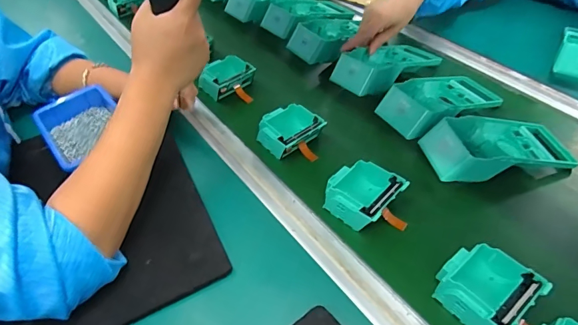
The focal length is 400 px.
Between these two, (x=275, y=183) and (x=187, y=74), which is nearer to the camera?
(x=187, y=74)

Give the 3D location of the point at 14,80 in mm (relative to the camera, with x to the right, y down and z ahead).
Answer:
(-419, -125, 608)

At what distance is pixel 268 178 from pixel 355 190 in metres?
0.114

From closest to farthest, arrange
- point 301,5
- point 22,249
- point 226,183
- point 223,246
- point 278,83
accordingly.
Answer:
point 22,249, point 223,246, point 226,183, point 278,83, point 301,5

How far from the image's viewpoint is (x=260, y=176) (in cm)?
52.5

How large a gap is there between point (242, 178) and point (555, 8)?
0.785m

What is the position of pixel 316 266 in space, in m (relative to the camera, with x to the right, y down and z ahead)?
(0.030, 0.111, 0.428)

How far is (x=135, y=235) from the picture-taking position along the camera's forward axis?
452mm

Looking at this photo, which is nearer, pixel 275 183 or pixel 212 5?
pixel 275 183

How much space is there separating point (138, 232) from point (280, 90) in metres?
0.345

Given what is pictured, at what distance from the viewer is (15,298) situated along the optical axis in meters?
0.342

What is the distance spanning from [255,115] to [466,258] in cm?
36.1

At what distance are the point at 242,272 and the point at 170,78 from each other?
22.9cm

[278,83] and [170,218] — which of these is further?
[278,83]

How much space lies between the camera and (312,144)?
56.6 centimetres

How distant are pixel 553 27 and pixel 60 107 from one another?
922 mm

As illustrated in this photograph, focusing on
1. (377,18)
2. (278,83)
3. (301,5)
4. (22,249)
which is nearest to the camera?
(22,249)

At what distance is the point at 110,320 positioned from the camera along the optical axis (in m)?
0.398

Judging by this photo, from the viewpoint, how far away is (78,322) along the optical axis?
1.310 ft

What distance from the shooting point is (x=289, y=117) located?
56.4 centimetres

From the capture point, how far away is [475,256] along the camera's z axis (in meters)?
0.404

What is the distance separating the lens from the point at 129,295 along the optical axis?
1.352 feet

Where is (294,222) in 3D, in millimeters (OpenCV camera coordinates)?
(7, 71, 468)
